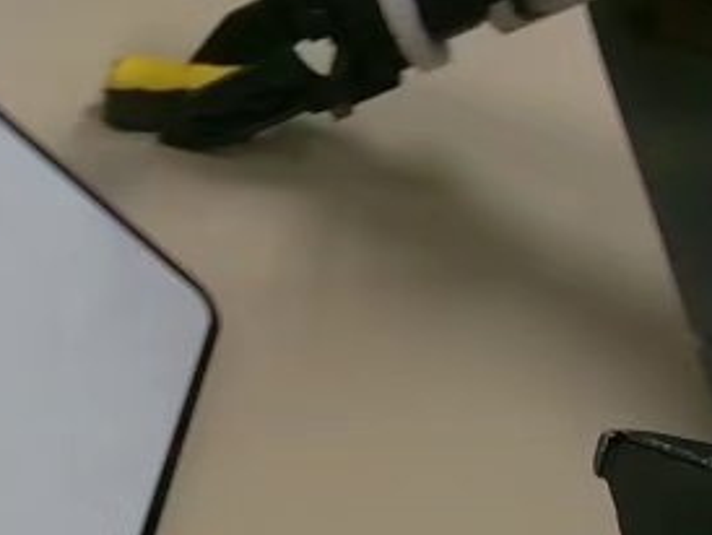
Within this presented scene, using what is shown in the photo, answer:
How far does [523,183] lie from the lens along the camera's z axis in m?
0.442

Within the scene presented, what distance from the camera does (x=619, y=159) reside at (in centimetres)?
47.0

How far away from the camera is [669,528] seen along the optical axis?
3.76 inches

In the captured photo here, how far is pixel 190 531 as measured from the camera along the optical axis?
25.4 centimetres

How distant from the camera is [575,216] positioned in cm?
42.2

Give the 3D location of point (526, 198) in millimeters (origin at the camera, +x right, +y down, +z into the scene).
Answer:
(67, -26, 429)

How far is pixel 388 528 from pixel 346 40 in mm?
215

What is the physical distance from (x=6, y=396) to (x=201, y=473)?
0.208 feet

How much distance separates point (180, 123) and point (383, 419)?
7.17 inches

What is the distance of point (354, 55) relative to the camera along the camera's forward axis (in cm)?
41.4

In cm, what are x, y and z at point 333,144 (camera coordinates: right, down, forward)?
(-1.0, -5.2, 45.3)

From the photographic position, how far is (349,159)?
0.440 metres

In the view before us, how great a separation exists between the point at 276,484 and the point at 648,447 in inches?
7.24

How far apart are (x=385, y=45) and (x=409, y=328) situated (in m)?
0.123

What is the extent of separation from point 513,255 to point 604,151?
10.5 centimetres

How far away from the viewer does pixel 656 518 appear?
0.321 feet

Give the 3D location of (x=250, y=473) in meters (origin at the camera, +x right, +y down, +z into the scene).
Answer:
(-0.029, 0.057, 0.276)

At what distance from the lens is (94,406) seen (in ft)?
0.828
